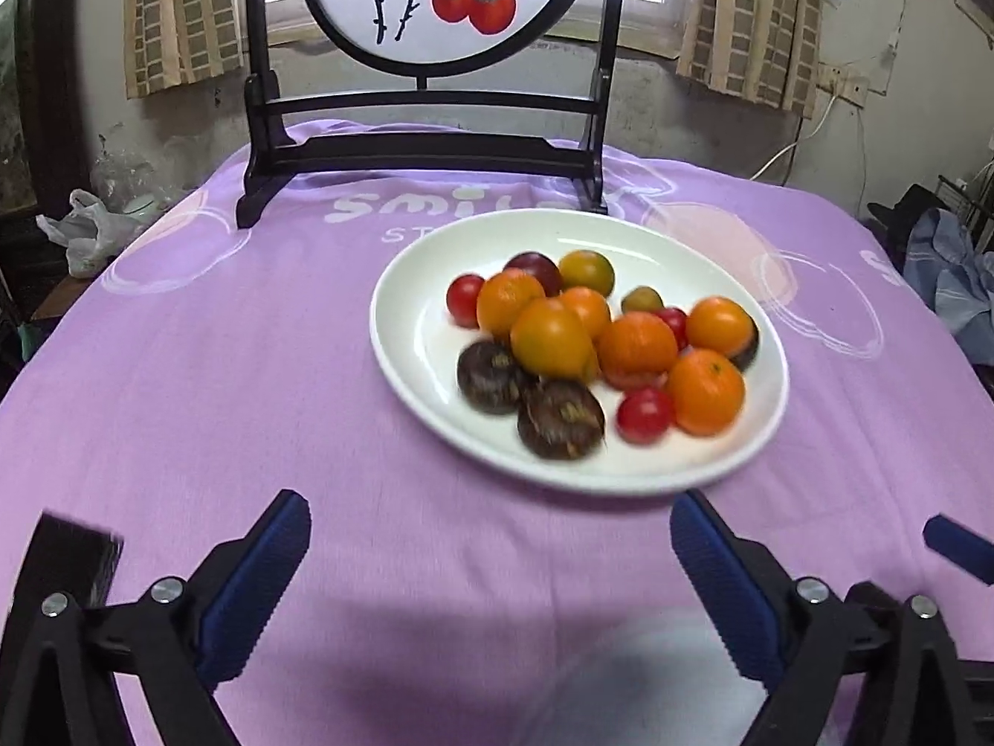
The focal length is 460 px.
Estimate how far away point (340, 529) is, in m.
0.192
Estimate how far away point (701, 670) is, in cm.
14.9
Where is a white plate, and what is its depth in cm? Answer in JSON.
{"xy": [421, 356], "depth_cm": 26.1}
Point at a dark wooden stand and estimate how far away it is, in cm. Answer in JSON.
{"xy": [421, 140], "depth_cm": 41.5}
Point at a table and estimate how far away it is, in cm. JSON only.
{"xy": [198, 364], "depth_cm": 25.2}
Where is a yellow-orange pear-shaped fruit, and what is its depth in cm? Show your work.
Pixel: (552, 340)
Endpoints: (510, 333), (593, 343)
Apparent size = sqrt((593 - 510)^2 + (343 - 333)^2) = 84 px
Real size ≈ 4.1 cm
Distance from the camera = focal length * real size / apparent size = 460 * 4.1 / 84 = 22.5 cm
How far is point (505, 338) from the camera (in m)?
0.245
